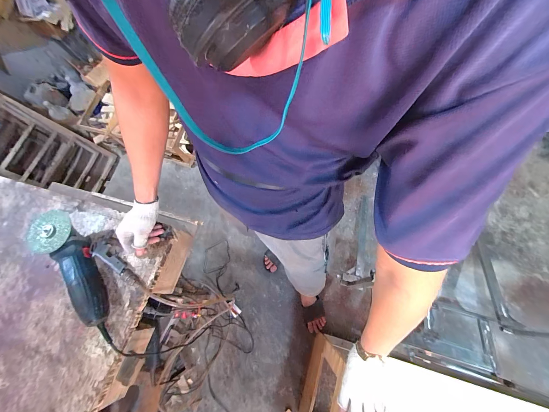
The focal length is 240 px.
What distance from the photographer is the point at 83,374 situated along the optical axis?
500 mm

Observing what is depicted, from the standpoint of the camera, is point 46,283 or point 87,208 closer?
point 46,283

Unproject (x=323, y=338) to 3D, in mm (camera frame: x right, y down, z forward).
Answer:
(218, 589, 1053)

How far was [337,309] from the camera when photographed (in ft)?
3.953

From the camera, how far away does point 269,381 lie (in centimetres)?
108.4

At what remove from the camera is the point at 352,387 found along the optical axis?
18.92 inches

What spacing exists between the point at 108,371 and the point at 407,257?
24.52 inches

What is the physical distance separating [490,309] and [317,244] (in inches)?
44.32

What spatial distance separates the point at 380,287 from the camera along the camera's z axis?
1.132ft

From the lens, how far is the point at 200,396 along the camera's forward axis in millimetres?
1069

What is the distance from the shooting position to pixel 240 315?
1.179 metres

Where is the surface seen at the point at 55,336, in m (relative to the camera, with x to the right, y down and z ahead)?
(-0.483, 0.288, 0.522)

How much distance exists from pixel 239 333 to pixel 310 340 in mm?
344

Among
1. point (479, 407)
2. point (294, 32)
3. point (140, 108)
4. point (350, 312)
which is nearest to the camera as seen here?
point (294, 32)

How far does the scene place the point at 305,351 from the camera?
1131 millimetres

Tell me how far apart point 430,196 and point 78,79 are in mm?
1960

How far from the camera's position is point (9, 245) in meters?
0.600

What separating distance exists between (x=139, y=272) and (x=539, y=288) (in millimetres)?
1717

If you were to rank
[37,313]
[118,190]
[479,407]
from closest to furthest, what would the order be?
[479,407] < [37,313] < [118,190]

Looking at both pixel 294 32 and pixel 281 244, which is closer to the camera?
pixel 294 32

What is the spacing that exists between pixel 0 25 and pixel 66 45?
1.011 feet

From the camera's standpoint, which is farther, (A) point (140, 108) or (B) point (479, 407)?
(B) point (479, 407)

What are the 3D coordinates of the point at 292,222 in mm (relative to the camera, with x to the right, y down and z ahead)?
(38, 35, 494)
